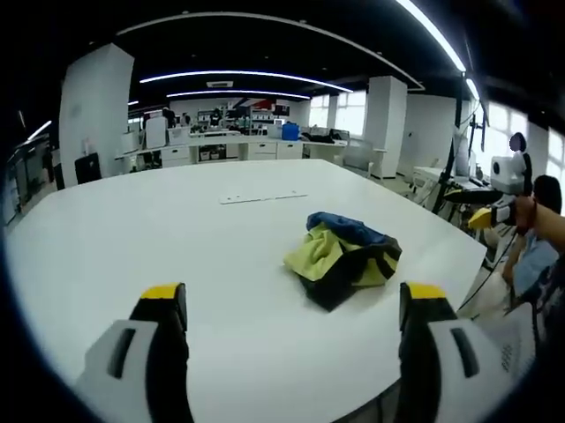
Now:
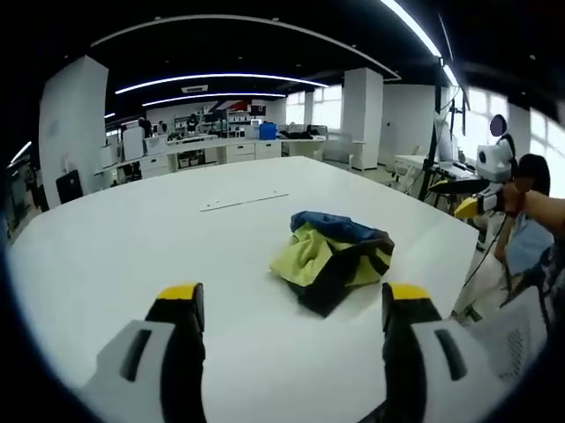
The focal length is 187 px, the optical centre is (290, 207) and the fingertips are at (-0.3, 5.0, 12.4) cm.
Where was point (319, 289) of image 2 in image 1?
[327, 285]
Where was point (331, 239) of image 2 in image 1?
[343, 240]
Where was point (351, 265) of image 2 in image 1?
[359, 266]
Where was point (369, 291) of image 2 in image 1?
[373, 292]
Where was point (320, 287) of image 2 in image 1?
[328, 284]
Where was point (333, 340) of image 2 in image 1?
[335, 334]
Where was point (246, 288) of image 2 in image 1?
[259, 279]
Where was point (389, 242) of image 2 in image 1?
[397, 248]
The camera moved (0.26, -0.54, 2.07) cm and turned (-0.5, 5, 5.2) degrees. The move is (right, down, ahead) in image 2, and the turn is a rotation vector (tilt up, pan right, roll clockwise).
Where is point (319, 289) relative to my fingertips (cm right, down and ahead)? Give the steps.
In image 1: (327, 285)
Lens distortion: small
With the camera's turn undone = (327, 285) rotated by (0.5, -5, -5.2) degrees = (317, 279)
Parallax in y = 279 − 289 = -10 px
Pixels from centre = 279 − 207 = 72 px
Depth = (focal length × move down − pixels from centre × move ahead) / parallax = (187 × (-0.54) − 72 × 2.07) / (-10) = (-100.98 − 149.04) / (-10) = -250.02 / (-10) = 25.0 cm
Right of the camera ≈ 4.2 cm
Down from the camera ≈ 11.8 cm
Offset = (right, down, depth) − fingertips = (4.2, 11.8, 25.0) − (-0.3, 5.0, 12.4) = (4.5, 6.8, 12.6) cm
Would closing now pinch that exact spot? no
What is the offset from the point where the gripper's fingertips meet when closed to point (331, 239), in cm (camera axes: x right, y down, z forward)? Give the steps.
In image 1: (343, 240)
Lens distortion: small
With the camera's turn undone = (343, 240) rotated by (0.5, -5, -5.2) degrees = (328, 234)
Parallax in y = 234 − 239 = -5 px, too small to triangulate
Estimated depth ≈ 30.4 cm
Right of the camera ≈ 6.8 cm
Down from the camera ≈ 5.3 cm
Offset = (right, down, depth) − fingertips = (6.8, 5.3, 30.4) − (-0.3, 5.0, 12.4) = (7.1, 0.3, 18.0) cm
Would closing now pinch that exact spot? no
